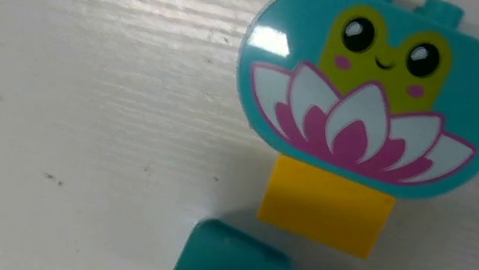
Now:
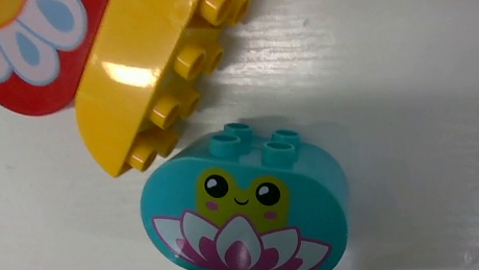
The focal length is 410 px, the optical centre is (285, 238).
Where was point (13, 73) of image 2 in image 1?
out of view
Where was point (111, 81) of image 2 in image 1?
out of view
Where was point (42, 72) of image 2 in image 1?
out of view
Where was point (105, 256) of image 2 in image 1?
[137, 105]
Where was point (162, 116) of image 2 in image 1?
out of view
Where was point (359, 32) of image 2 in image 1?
out of view
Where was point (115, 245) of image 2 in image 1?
[156, 93]
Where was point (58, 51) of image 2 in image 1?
out of view
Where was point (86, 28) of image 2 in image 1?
out of view
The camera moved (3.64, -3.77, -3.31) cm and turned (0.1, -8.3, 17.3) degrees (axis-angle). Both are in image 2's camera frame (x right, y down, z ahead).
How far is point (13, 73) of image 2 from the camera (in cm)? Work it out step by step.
In image 1: out of view, so can't triangulate
Depth ~ 11.0 cm
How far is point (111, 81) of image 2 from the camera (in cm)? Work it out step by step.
In image 1: out of view, so can't triangulate
Depth ~ 10.7 cm
